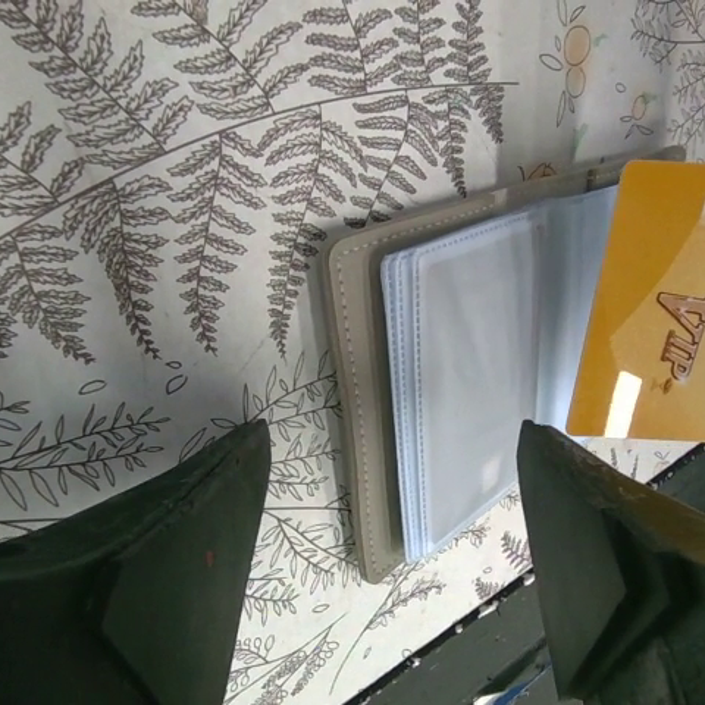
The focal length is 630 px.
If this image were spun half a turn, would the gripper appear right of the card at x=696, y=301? yes
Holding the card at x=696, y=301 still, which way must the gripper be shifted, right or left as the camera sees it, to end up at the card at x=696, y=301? right
